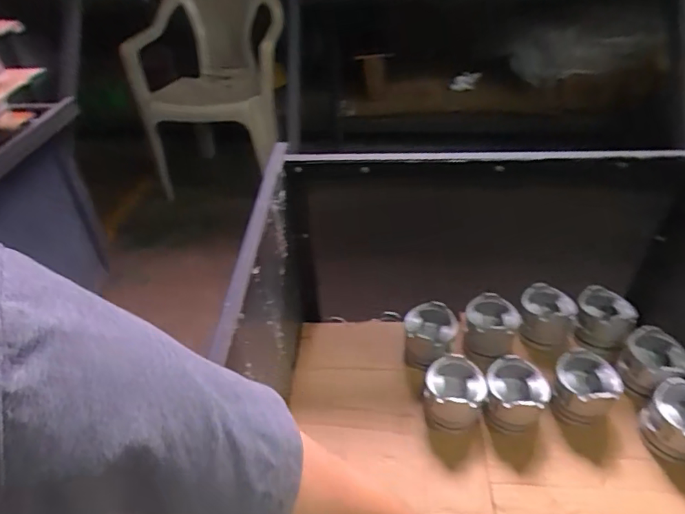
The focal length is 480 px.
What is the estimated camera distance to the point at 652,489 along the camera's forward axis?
748 millimetres

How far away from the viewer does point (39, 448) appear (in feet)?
0.50

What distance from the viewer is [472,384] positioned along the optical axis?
805mm

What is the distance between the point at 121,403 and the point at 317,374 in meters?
0.77

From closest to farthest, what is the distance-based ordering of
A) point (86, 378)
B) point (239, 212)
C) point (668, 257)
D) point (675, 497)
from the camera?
point (86, 378)
point (675, 497)
point (668, 257)
point (239, 212)

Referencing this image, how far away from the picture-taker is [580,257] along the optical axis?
0.92 metres

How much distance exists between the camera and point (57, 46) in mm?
1260

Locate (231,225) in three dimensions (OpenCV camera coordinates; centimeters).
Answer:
(-48.6, -13.8, 210.7)

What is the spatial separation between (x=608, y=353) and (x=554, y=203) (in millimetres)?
316

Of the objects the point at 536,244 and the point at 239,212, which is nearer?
the point at 536,244

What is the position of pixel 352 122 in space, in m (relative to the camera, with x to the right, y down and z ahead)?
(0.047, -0.618, 2.224)

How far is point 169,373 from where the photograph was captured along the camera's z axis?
0.21m

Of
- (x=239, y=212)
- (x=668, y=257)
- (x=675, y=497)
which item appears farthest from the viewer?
(x=239, y=212)

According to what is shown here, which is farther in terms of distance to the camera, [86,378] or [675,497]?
[675,497]

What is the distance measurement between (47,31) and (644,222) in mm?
1445

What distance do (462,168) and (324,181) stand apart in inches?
9.15

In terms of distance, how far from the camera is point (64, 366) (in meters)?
0.17

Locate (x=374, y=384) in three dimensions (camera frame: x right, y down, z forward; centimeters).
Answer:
(5.9, 23.5, 90.3)

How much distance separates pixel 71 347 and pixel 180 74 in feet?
6.28

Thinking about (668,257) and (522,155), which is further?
(668,257)

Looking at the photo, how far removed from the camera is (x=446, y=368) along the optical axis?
85.5 cm

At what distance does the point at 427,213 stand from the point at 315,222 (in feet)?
0.67

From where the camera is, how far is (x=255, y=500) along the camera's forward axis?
0.815ft
